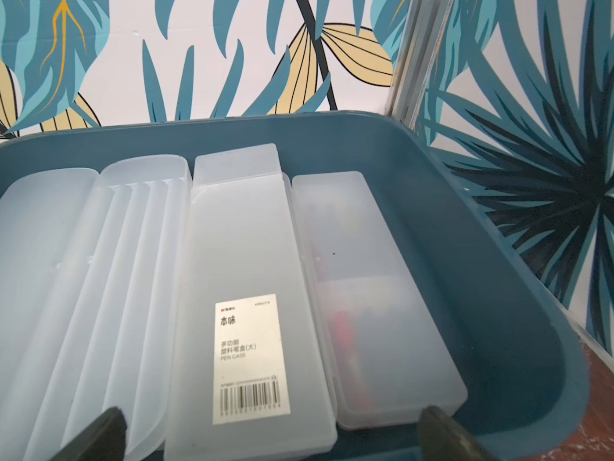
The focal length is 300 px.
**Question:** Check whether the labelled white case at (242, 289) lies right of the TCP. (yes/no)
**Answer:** no

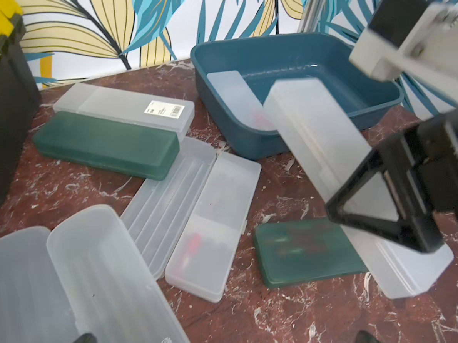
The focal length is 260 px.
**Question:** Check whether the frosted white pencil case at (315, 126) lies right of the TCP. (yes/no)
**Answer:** yes

